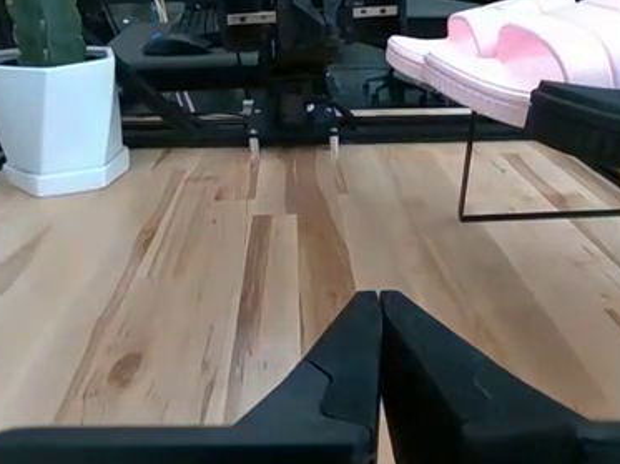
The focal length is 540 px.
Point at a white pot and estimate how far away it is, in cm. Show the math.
Pixel: (50, 103)
Edge pixels: (45, 68), (64, 193)
Size in the image = √((64 − 45)² + (193 − 68)²) = 126 px
Physical size ≈ 13.4 cm
Distance = focal length × physical size / size in the image = 540 × 13.4 / 126 = 57.4 cm
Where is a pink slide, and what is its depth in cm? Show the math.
Pixel: (476, 25)
Edge pixels: (389, 63), (572, 1)
Size in the image = √((572 − 389)² + (63 − 1)²) = 193 px
Physical size ≈ 10.7 cm
Distance = focal length × physical size / size in the image = 540 × 10.7 / 193 = 29.9 cm
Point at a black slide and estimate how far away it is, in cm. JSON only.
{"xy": [615, 127], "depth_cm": 21.0}
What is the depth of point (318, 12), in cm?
52.8
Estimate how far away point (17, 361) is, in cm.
34.0
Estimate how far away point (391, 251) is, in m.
0.472
